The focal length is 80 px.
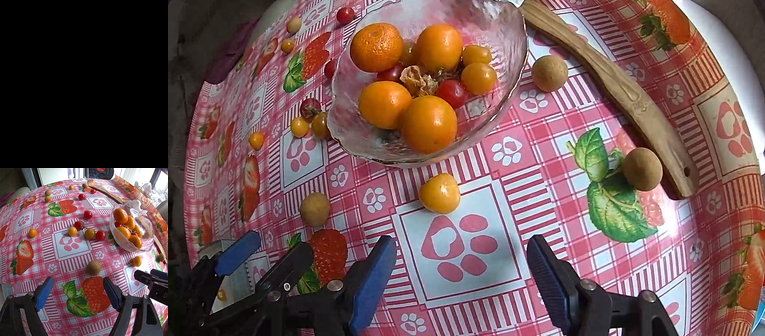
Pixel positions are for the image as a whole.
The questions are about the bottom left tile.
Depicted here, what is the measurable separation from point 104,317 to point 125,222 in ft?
0.68

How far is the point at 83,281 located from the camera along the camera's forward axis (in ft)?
0.47

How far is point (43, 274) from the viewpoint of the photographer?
0.14 metres

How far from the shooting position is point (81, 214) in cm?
19.8

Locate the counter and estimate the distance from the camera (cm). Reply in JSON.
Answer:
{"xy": [56, 271], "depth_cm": 14.4}

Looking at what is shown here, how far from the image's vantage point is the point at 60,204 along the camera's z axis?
21.1 centimetres

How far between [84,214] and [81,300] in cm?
19.2

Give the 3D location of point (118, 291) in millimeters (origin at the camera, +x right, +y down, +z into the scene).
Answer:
(40, 44, 76)

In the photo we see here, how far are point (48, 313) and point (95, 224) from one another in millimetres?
227

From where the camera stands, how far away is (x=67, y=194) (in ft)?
0.77

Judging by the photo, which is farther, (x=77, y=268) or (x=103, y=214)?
(x=103, y=214)

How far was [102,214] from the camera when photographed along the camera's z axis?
20.4 centimetres

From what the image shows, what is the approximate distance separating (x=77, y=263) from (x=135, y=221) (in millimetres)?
207

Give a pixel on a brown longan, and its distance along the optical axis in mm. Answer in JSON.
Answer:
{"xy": [94, 268], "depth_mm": 130}

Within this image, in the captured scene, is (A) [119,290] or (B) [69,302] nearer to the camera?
(A) [119,290]

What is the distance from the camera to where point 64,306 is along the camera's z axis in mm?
122

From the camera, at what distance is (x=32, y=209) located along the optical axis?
20.0 cm

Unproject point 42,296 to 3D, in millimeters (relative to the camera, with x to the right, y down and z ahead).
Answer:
(-44, 47, 68)

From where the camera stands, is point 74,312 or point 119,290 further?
point 74,312
